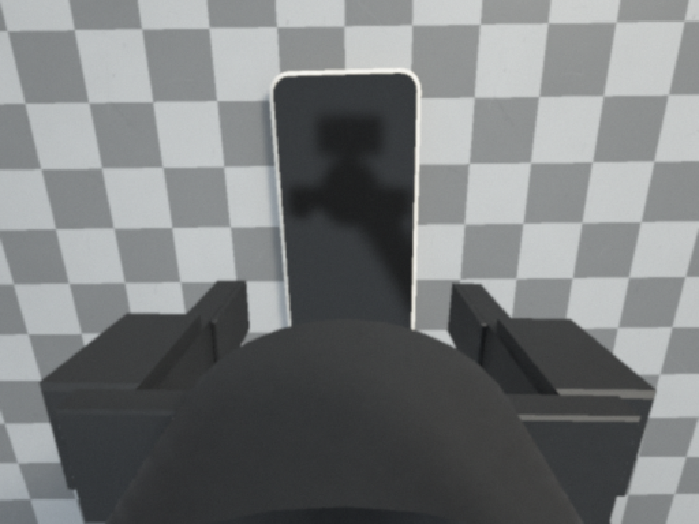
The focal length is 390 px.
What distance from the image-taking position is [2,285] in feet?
0.75

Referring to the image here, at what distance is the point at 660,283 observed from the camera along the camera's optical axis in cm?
22.7

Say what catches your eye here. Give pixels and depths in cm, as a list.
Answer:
- phone [347,193]: 20.3 cm

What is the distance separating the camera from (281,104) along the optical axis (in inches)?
7.48

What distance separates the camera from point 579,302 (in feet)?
0.76

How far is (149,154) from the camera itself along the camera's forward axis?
0.20 metres

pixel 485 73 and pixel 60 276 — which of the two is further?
pixel 60 276

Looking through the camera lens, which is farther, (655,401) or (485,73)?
(655,401)

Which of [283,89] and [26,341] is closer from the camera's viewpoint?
[283,89]

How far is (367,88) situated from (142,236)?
14.7cm

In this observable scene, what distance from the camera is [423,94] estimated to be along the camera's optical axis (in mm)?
196

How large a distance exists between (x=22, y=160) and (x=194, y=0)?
0.12 metres

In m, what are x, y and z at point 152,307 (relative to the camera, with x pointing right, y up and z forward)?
(-0.118, -0.027, 0.232)

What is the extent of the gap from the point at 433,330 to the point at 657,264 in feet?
0.44

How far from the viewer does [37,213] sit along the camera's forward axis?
0.21 meters

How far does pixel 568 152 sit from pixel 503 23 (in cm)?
7.3

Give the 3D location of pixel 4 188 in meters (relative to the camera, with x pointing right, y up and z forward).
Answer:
(-0.187, 0.040, 0.211)

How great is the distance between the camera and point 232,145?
8.02 inches
